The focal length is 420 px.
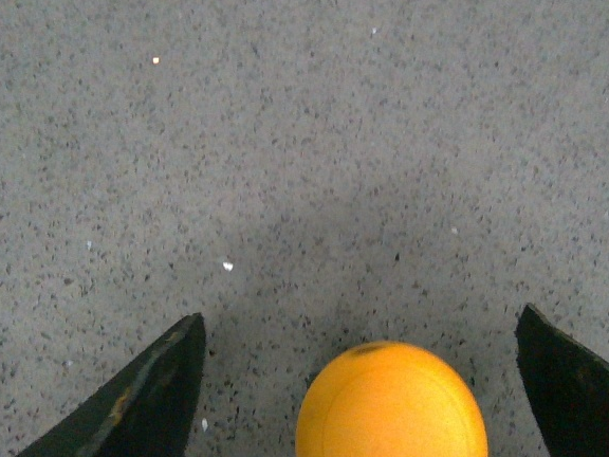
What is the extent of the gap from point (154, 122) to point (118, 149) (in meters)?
0.021

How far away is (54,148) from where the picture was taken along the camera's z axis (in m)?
0.197

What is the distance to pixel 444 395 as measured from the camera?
0.085 m

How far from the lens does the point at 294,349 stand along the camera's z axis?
0.521ft

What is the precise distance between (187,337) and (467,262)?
4.91 inches

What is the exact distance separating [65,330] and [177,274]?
46 mm

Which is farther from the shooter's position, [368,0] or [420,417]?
[368,0]

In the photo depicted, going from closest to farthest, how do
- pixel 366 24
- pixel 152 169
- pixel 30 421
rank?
pixel 30 421 < pixel 152 169 < pixel 366 24

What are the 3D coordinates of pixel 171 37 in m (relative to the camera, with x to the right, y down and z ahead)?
(-0.071, -0.102, 0.227)

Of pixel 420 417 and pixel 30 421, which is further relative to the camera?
pixel 30 421

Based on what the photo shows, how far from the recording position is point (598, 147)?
0.197m

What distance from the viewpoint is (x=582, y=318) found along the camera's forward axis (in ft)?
0.535

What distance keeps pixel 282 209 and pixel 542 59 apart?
16.1cm

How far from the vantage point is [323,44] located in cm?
22.2

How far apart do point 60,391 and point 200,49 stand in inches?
6.77

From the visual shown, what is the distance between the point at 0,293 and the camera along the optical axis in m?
0.167

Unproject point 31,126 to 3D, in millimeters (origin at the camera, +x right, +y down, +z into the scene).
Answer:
(-129, -48, 202)

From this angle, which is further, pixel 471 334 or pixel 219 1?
pixel 219 1

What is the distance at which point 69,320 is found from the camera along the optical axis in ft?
0.539

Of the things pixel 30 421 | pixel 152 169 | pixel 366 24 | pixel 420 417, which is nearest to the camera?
pixel 420 417

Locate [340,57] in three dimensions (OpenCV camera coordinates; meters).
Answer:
(0.019, -0.088, 0.218)

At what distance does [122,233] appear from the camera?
0.180 m

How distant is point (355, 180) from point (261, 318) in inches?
2.87
